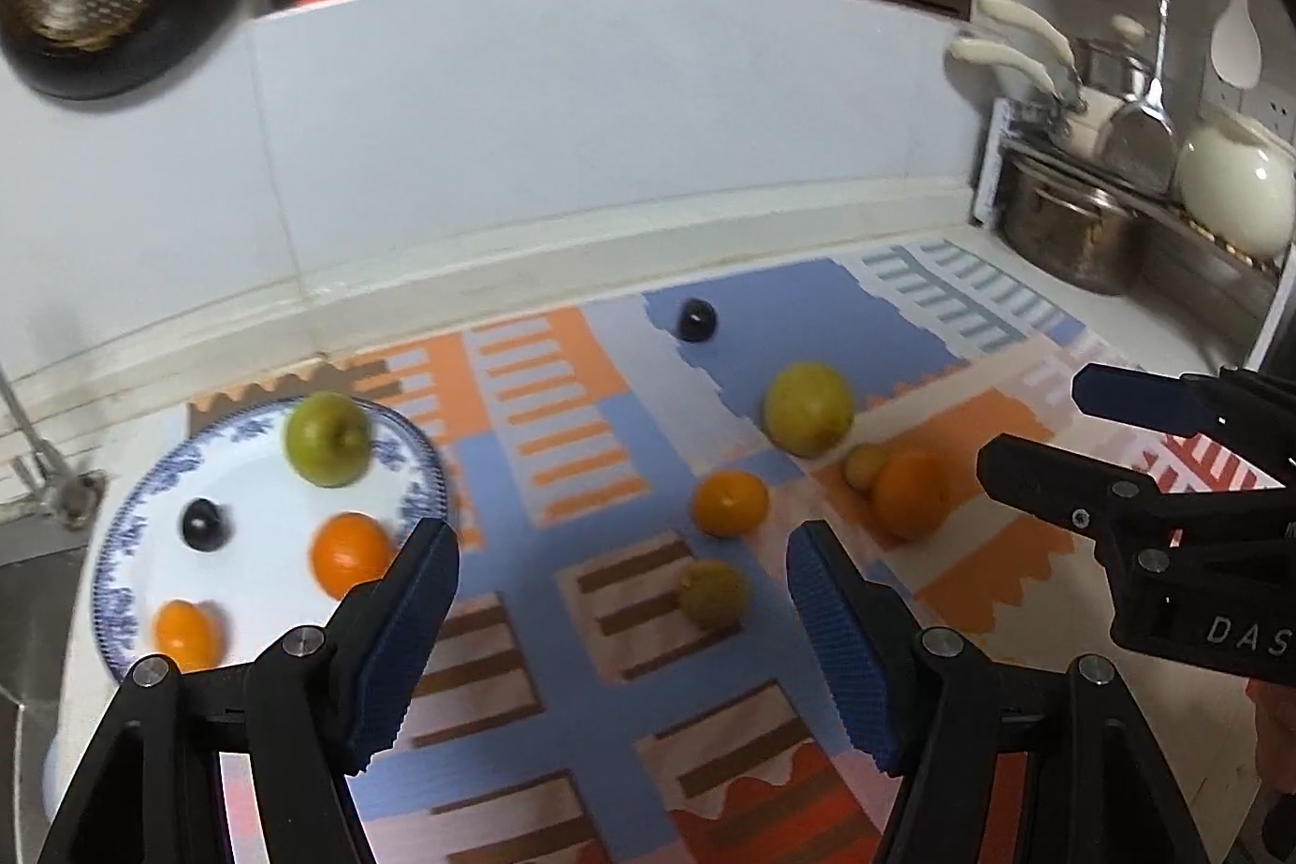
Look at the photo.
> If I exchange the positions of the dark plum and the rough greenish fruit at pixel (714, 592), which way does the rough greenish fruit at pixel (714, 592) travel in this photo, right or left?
left
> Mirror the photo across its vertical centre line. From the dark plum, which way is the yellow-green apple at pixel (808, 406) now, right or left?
left
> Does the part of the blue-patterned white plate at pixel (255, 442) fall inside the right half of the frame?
no
